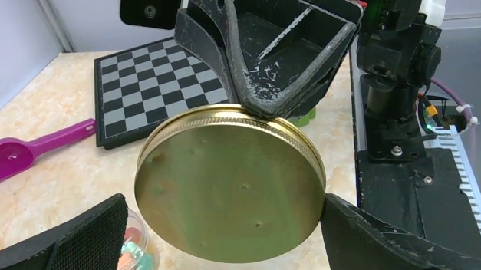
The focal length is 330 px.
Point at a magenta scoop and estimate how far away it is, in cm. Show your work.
Pixel: (8, 156)
Endpoints: (14, 138), (28, 166)
Size in the image = √((28 − 14)² + (166 − 138)²) = 31 px
Physical size ≈ 5.1 cm
Distance from the camera = focal length × physical size / size in the image = 330 × 5.1 / 31 = 54.3 cm
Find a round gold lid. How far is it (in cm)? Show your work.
Pixel: (232, 178)
Endpoints: (137, 171), (323, 196)
Size in the image = √((323 − 137)² + (196 − 171)²) = 188 px
Physical size ≈ 7.6 cm
Distance from the camera = focal length × physical size / size in the image = 330 × 7.6 / 188 = 13.3 cm
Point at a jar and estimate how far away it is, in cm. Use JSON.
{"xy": [137, 266], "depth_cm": 35.2}
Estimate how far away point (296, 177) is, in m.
0.128
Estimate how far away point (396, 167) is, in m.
0.421
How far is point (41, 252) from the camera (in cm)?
8.2
